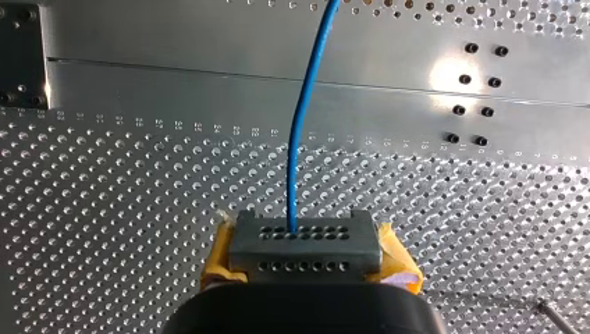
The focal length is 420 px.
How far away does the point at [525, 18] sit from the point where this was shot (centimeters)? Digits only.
40.5

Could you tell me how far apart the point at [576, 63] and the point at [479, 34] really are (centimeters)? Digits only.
10.5

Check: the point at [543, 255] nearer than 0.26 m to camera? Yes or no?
No.

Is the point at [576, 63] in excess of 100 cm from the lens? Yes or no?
No.

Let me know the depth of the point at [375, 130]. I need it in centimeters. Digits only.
43.8

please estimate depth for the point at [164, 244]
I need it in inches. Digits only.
18.7

